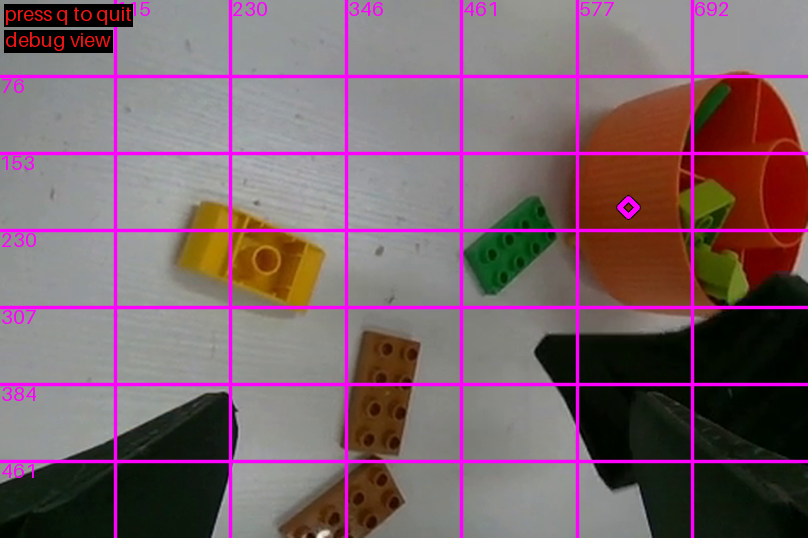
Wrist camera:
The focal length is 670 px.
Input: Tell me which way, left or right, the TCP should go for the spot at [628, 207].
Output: right
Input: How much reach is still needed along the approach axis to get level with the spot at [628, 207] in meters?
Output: about 0.217 metres
